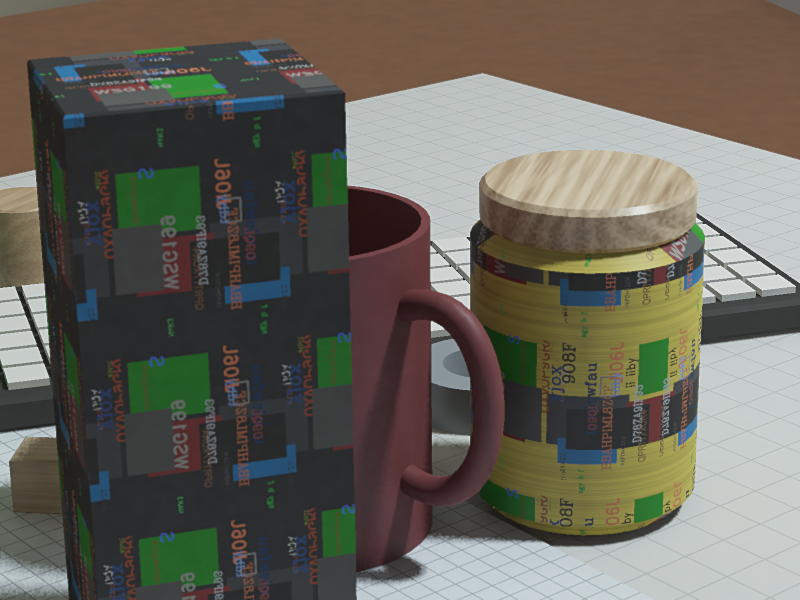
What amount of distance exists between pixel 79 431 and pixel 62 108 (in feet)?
0.308

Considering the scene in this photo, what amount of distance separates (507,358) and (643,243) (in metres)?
0.061

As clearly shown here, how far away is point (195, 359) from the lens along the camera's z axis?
0.554 m

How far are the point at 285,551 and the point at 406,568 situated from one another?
0.103 meters

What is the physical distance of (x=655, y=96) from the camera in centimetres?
485.1

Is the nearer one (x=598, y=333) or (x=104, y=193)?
(x=104, y=193)

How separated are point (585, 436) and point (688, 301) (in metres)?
0.057

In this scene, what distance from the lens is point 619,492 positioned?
687 mm

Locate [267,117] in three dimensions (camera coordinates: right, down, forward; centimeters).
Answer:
(-3.5, -4.8, 53.7)

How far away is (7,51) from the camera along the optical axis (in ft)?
17.635

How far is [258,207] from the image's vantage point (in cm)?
54.5

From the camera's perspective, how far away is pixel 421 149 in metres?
1.155

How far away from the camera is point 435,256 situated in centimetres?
92.4

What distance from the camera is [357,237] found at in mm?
714

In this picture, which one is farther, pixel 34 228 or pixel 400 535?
pixel 34 228

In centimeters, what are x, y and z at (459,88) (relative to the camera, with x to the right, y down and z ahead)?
(3.8, -13.4, 128.4)

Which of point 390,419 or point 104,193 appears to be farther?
point 390,419

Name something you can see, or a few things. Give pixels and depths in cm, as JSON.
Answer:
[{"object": "jar", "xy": [591, 336], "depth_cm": 66.7}]
